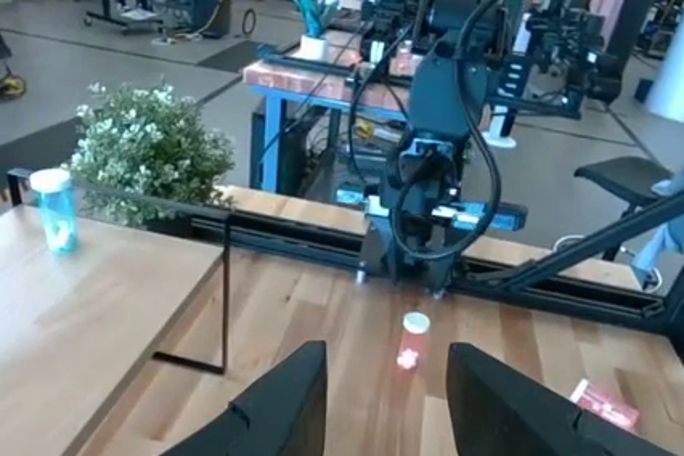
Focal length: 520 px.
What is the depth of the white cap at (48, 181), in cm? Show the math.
Actual size ≈ 2.8 cm
Endpoints: (29, 181), (69, 181)
Size in pixels = 69 − 29 = 40 px
Distance = focal length × actual size / size in pixels = 520 × 2.8 / 40 = 36.4 cm
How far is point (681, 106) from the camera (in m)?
4.447
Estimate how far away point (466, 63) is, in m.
0.466
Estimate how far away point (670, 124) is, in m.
4.626
